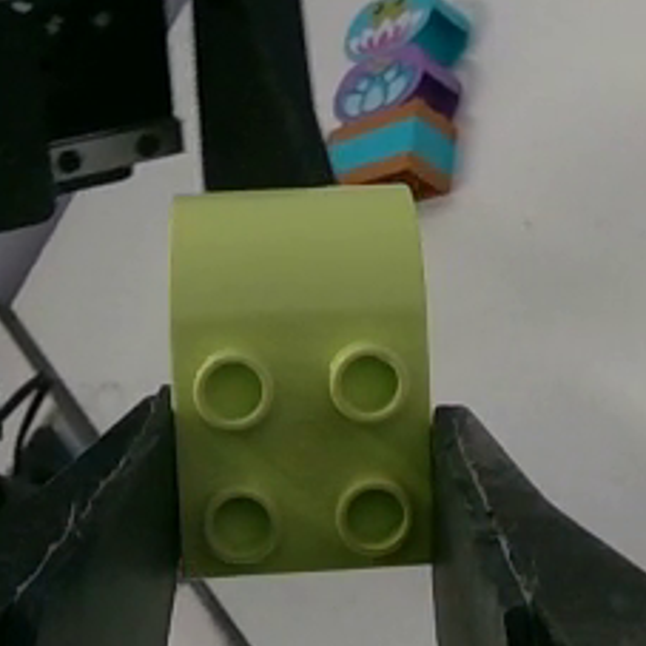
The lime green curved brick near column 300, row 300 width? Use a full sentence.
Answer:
The width of the lime green curved brick near column 300, row 300 is 30 millimeters.
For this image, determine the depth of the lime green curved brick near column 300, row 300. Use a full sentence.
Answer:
The z-distance from the camera to the lime green curved brick near column 300, row 300 is 132 millimeters.
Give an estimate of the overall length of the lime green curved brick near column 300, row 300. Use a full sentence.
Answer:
From one end to the other, the lime green curved brick near column 300, row 300 is roughly 47 millimeters.
